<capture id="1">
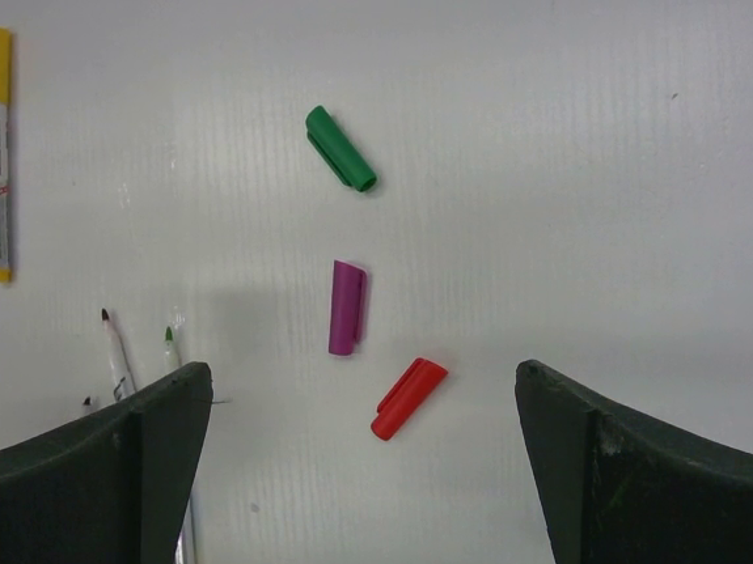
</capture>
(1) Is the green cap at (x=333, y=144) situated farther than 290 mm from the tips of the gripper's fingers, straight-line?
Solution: No.
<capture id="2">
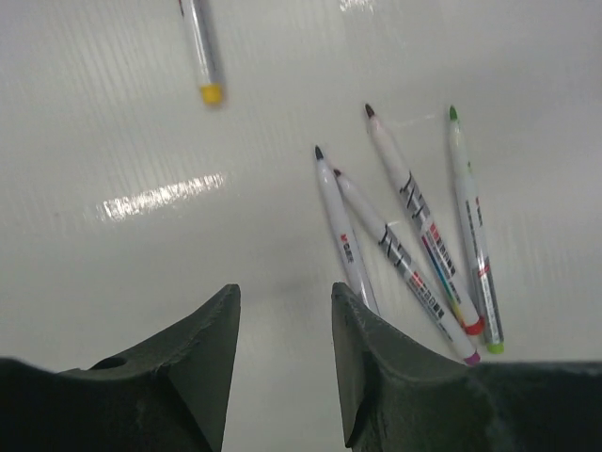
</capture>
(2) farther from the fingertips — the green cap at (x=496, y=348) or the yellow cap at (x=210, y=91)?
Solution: green cap
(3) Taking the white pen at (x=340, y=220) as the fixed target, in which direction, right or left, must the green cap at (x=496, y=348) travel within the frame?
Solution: left
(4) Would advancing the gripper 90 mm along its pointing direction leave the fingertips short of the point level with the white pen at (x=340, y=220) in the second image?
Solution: No.
